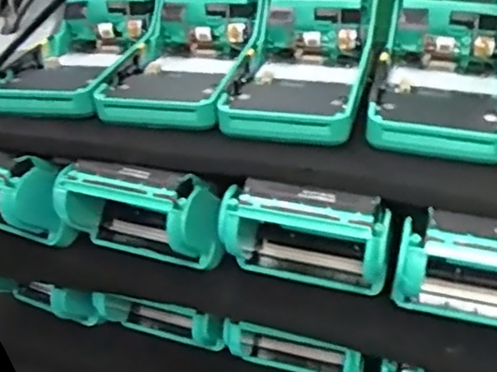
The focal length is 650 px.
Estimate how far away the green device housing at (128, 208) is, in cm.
33.7
